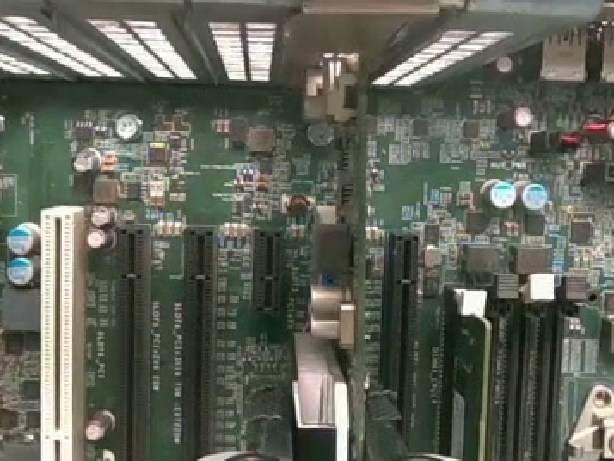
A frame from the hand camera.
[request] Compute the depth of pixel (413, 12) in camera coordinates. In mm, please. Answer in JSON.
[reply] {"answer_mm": 103}
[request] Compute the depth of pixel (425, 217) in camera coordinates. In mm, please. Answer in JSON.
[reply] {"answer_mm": 211}
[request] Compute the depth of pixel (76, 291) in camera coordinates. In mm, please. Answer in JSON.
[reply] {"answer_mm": 196}
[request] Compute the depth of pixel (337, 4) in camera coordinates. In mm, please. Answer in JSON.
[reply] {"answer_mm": 100}
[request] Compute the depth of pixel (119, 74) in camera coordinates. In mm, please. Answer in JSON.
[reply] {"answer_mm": 184}
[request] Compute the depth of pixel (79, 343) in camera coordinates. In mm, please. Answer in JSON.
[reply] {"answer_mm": 201}
